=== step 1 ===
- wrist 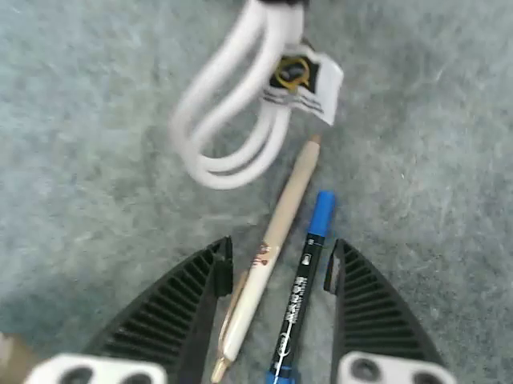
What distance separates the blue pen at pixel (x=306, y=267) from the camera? 19.6 cm
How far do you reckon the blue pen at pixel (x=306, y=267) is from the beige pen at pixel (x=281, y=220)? 2.9 cm
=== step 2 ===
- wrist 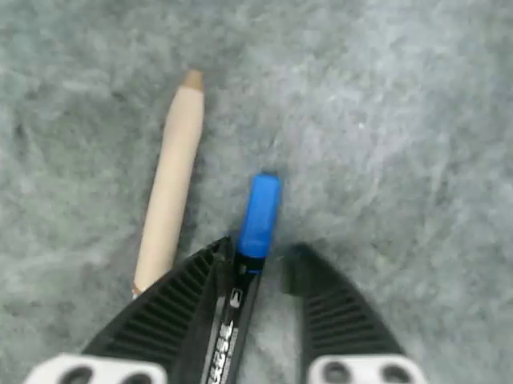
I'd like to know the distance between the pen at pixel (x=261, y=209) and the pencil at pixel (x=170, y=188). 2.9 cm
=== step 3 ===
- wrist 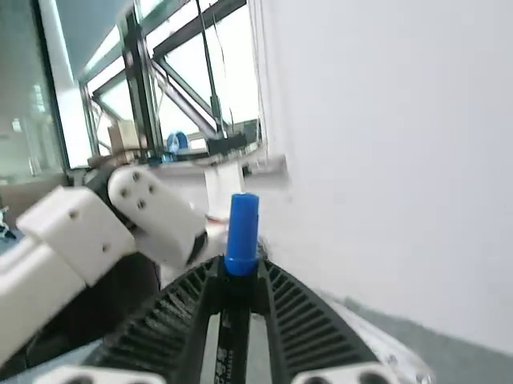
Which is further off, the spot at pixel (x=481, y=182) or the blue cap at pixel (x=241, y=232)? the spot at pixel (x=481, y=182)
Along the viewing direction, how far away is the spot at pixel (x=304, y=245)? 75.9 cm
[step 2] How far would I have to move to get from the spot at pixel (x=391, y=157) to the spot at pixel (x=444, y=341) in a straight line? 6.5 cm
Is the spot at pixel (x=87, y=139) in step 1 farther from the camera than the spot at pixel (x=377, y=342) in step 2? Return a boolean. true
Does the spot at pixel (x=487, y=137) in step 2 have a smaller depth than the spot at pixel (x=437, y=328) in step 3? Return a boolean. true
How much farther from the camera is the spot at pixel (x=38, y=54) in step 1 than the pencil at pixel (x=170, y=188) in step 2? 14.9 cm
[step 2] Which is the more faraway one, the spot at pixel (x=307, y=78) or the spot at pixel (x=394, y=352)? the spot at pixel (x=307, y=78)
